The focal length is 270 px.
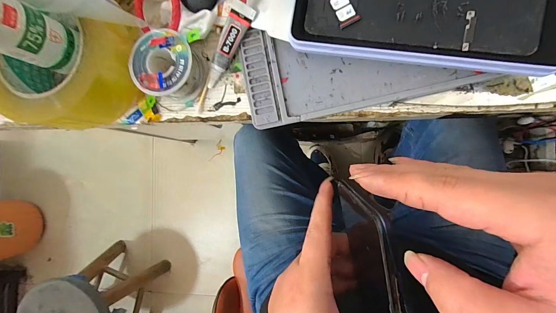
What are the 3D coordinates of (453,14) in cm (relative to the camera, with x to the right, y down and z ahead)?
(12.5, -10.1, 18.6)

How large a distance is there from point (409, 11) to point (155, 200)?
1.112m

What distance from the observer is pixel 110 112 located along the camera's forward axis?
26.1cm

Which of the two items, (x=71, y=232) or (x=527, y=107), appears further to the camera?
(x=71, y=232)

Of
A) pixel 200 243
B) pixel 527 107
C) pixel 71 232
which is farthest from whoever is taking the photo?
pixel 71 232

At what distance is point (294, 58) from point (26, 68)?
0.246 metres

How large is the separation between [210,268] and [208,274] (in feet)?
0.091

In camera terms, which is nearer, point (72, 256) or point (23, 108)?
point (23, 108)

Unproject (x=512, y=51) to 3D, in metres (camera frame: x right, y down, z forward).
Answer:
(0.160, -0.071, 0.176)

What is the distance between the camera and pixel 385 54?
0.197m

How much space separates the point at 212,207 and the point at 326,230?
36.07 inches

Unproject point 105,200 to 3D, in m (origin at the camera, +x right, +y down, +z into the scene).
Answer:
(-0.697, 0.180, 1.142)

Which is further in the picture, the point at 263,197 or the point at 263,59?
the point at 263,197

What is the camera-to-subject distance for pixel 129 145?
1095 mm

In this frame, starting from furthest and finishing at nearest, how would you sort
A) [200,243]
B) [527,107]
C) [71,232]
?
[71,232] > [200,243] > [527,107]

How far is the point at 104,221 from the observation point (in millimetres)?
1163

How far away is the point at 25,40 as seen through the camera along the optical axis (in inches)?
8.20

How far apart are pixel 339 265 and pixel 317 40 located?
19.9 cm

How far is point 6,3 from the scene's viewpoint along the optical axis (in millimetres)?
196

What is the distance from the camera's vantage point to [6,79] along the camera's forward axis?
240 mm

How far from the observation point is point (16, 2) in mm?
205

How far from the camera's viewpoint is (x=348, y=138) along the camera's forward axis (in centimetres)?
72.8

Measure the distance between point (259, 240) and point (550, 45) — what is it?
0.418 m
